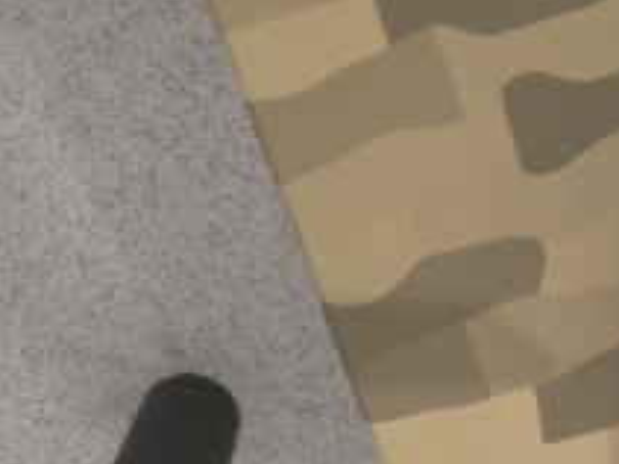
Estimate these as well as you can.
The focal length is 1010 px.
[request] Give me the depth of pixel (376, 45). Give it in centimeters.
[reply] 21.2 cm
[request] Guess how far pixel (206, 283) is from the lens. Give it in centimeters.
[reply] 87.2 cm
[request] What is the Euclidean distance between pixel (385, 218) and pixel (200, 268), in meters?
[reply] 0.657 m
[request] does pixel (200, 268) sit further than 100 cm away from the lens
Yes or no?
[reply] no
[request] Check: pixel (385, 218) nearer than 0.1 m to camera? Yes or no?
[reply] no
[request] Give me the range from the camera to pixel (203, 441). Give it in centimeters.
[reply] 79.3 cm
